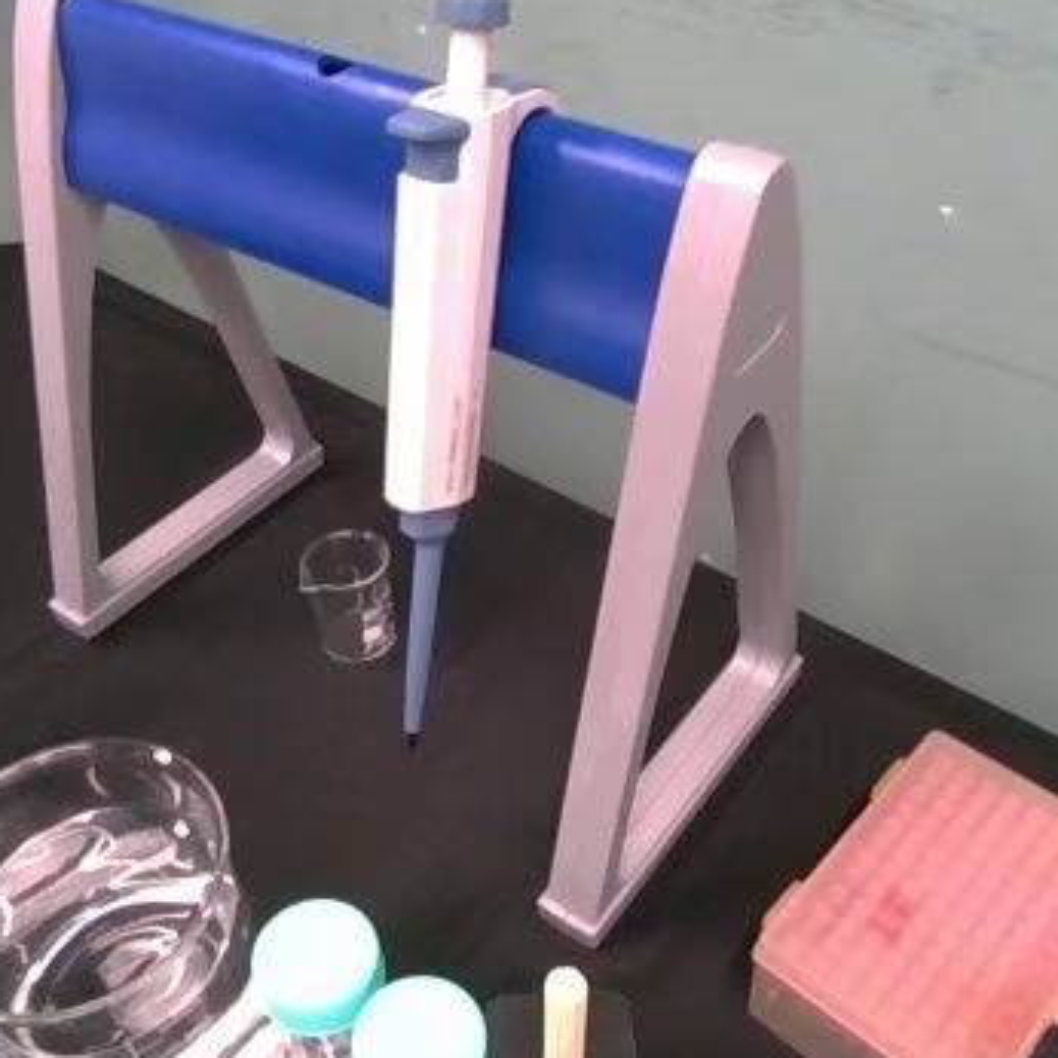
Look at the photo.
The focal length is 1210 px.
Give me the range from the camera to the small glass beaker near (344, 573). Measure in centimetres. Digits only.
55.5
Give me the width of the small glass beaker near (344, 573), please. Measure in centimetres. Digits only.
3.6
